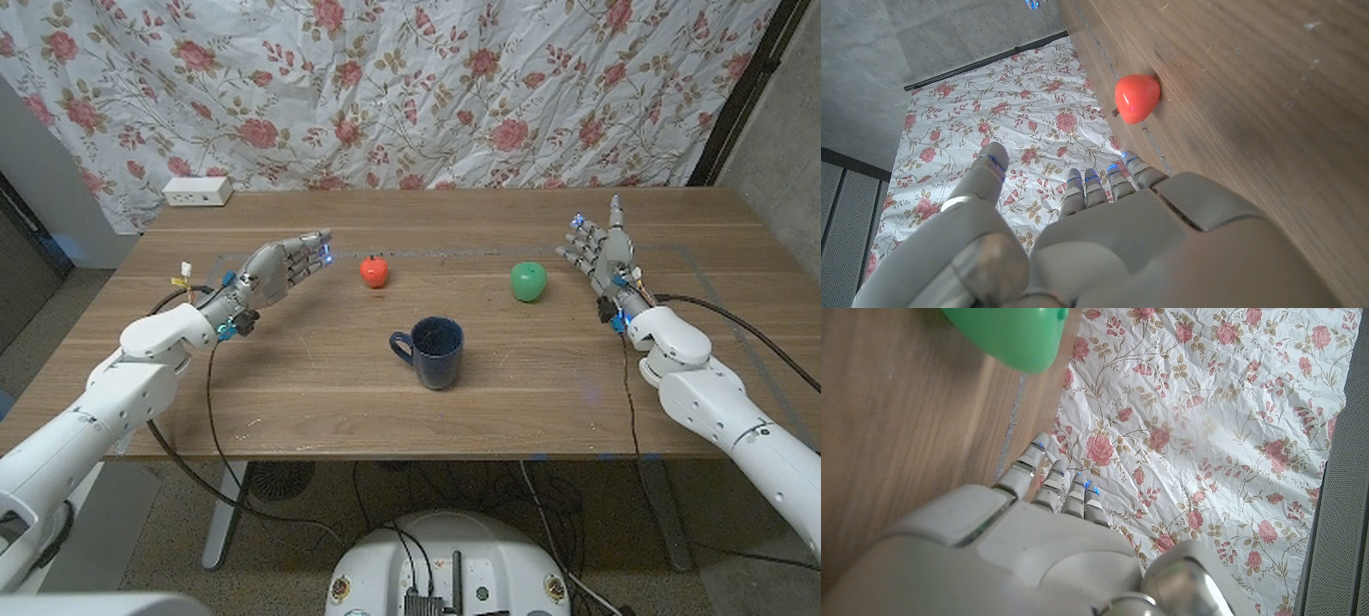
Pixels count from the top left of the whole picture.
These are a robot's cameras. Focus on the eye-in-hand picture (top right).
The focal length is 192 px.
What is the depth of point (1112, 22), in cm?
33.4
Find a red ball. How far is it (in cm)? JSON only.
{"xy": [1137, 95], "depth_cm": 23.7}
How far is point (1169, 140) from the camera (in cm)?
27.1
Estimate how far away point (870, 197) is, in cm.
122.4
